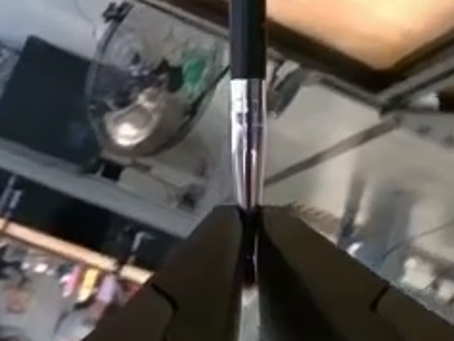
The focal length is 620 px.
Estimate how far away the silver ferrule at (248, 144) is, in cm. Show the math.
Actual size ≈ 2.1 cm
Endpoints: (248, 79), (248, 207)
Apparent size = 207 − 79 = 128 px
Distance = focal length × actual size ÷ apparent size = 620 × 2.1 ÷ 128 = 10.2 cm
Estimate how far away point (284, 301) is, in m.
0.084
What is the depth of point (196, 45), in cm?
197.0
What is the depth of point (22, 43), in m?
2.919
